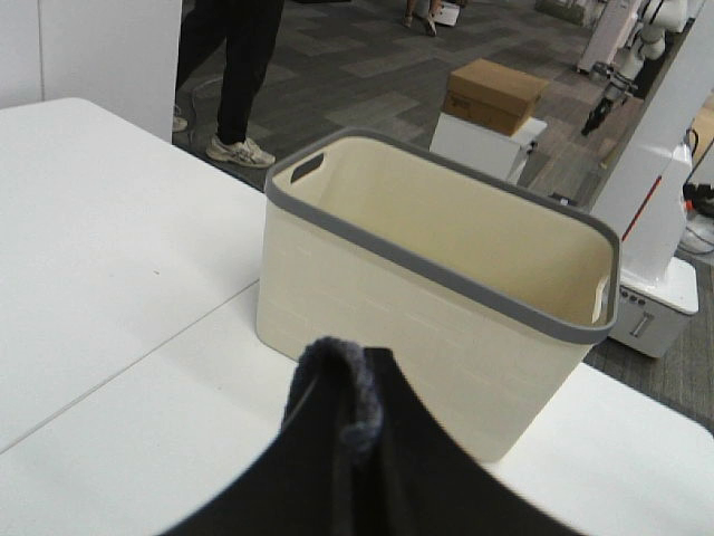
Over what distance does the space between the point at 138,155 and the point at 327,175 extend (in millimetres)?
403

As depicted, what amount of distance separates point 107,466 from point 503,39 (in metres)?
5.798

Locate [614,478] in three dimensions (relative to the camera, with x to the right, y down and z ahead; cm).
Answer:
(27.8, 25.2, 59.7)

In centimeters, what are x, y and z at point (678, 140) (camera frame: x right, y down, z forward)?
(104.3, -33.3, 178.9)

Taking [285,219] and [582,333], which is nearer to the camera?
[582,333]

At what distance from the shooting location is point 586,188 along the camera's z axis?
3.057 metres

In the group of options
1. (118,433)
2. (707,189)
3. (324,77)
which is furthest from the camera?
(324,77)

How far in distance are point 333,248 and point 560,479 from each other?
0.341m

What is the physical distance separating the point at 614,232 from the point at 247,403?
0.444m

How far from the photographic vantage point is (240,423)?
0.546 m

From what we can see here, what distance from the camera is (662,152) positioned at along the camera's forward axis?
182.1cm

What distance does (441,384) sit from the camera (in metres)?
0.542

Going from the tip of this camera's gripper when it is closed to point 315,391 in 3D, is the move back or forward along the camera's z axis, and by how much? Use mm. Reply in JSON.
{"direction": "back", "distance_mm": 25}

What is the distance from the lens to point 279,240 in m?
0.555

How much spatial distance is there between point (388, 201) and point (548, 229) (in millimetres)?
209

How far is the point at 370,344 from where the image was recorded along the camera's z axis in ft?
1.840

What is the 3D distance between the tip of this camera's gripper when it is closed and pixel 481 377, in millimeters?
425

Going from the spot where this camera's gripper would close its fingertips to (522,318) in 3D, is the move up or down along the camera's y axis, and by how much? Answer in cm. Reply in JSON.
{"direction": "down", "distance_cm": 3.1}

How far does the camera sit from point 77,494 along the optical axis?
17.95 inches

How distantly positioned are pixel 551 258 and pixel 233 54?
191.1 cm

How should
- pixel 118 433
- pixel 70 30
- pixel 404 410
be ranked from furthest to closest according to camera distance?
pixel 70 30 → pixel 118 433 → pixel 404 410

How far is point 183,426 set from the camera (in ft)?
1.741

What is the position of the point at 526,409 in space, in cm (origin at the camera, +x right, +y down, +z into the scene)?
(15.9, 15.4, 51.5)

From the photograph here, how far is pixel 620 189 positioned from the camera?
1.924m

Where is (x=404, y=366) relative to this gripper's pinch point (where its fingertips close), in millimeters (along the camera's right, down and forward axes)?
(50, 92, 433)

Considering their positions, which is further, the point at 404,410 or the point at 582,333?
the point at 582,333

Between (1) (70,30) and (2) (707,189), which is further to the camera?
(2) (707,189)
